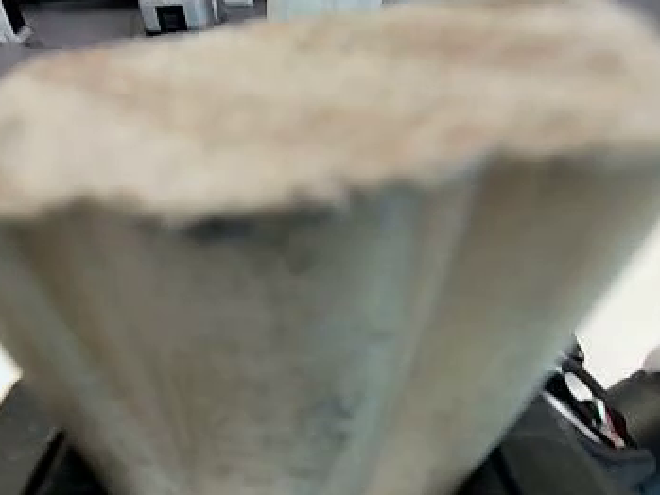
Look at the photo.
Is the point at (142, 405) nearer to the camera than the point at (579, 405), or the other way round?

The point at (142, 405).

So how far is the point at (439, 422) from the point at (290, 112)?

1.3 inches.

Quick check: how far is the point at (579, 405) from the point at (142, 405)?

8.0 inches.

